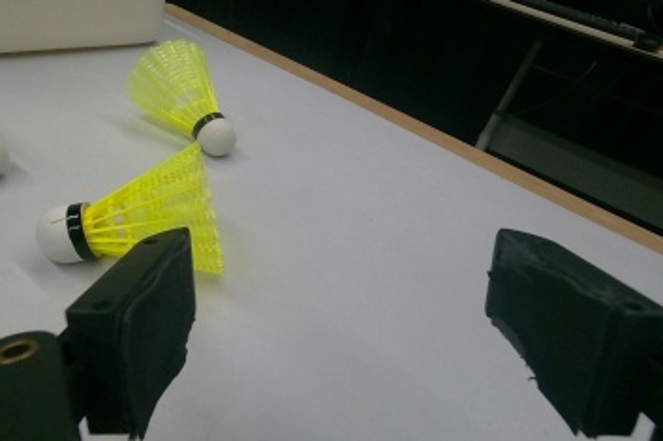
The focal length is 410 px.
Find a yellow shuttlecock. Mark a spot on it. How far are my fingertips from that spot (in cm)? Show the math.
Where the fingertips would meet: pixel (337, 256), depth ≈ 11.2 cm
Yellow shuttlecock: pixel (171, 91), depth ≈ 28.5 cm
Ahead = object depth − fingertip depth = 28.5 − 11.2 = 17.3 cm
Right of the fingertips ≈ -10.2 cm
Down from the fingertips ≈ -10.3 cm
Distance = √(ahead² + right² + down²) = √(17.3² + (-10.2)² + (-10.3)²) = 22.6 cm
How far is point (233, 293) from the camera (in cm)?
20.1
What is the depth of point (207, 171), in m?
0.278
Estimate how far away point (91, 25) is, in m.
0.371
